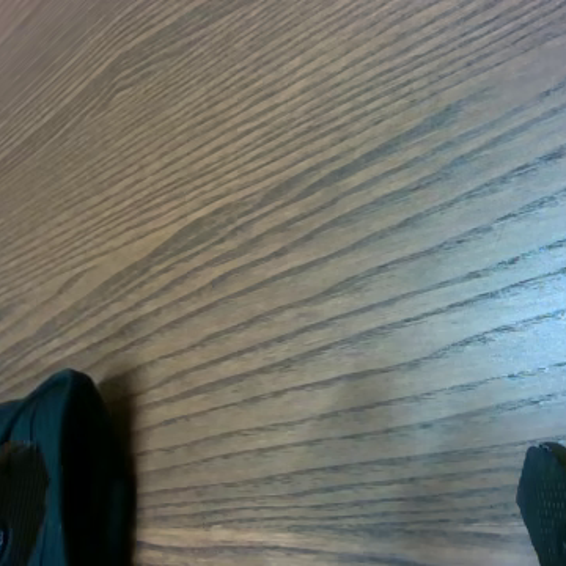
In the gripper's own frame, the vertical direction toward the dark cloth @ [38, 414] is down.
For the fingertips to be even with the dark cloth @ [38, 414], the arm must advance 3.5 in.
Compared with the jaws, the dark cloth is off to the left.
